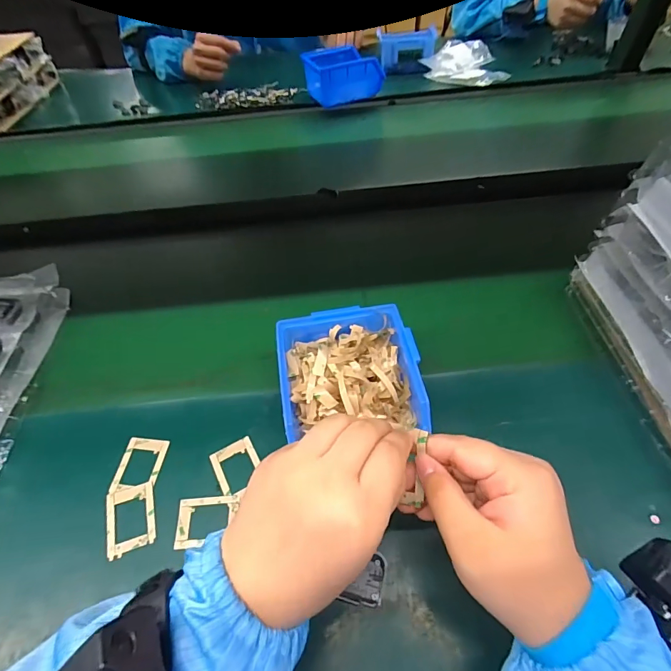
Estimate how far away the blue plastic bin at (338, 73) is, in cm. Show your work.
Opposite edges: (304, 76), (385, 76)
Physical size: about 16.0 cm
Apparent size = 385 - 304 = 81 px
Focal length: about 410 px
Distance from the camera = focal length * physical size / apparent size = 410 * 16.0 / 81 = 81.0 cm
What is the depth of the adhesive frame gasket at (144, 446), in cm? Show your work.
Opposite edges: (110, 491), (169, 441)
Physical size: about 7.2 cm
Apparent size = sqrt((169 - 110)^2 + (491 - 441)^2) = 77 px
Distance from the camera = focal length * physical size / apparent size = 410 * 7.2 / 77 = 38.3 cm
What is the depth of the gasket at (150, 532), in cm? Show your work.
Opposite edges: (120, 485), (122, 557)
Physical size: about 6.2 cm
Apparent size = sqrt((122 - 120)^2 + (557 - 485)^2) = 72 px
Distance from the camera = focal length * physical size / apparent size = 410 * 6.2 / 72 = 35.3 cm
